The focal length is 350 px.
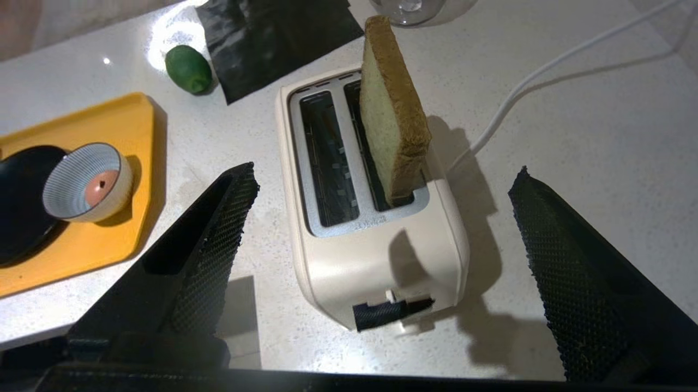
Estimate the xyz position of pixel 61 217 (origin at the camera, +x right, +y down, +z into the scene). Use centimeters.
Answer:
(-38.5, 2.8, 46.5)

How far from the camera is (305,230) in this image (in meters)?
0.264

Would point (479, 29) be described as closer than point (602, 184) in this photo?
No

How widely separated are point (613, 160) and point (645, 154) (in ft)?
0.115

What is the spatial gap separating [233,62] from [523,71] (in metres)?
0.471

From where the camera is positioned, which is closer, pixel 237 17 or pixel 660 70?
pixel 660 70

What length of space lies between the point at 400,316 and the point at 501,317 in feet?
0.586

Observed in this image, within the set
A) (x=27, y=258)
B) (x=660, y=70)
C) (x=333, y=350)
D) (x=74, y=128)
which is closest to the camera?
(x=333, y=350)

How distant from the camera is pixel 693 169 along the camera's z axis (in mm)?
383

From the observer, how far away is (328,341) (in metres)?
0.389

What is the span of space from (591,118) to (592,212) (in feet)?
0.432

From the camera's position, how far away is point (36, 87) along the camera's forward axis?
704 mm

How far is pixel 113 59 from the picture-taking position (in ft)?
2.268

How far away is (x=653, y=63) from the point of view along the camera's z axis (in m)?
0.451

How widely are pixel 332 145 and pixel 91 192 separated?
40.0 cm

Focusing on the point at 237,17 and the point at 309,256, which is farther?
the point at 237,17

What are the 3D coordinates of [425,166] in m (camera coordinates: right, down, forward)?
(0.059, -0.023, 0.268)

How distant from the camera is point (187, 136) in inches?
22.18

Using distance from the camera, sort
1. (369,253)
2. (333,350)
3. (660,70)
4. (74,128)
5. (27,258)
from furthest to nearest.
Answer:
(74,128)
(27,258)
(660,70)
(333,350)
(369,253)

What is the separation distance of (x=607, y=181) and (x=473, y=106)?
0.611 feet

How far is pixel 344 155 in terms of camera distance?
0.293 meters

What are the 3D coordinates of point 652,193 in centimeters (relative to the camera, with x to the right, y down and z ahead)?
(33.9, -0.4, 38.3)

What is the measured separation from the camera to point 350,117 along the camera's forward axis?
30.7 centimetres
